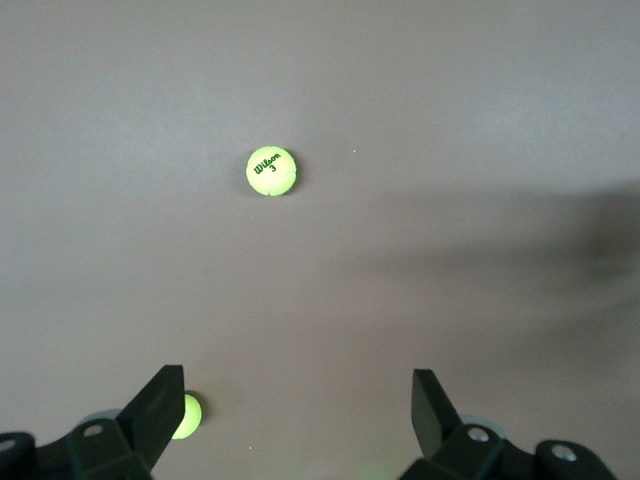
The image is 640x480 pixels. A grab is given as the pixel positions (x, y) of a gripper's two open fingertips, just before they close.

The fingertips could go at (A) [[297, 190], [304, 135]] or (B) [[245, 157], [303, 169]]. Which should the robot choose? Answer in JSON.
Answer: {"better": "B", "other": "slips"}

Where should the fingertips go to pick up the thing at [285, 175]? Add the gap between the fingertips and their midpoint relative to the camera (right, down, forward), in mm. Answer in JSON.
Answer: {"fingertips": [[268, 139], [277, 202]], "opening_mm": 88, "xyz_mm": [-71, -103, 548]}

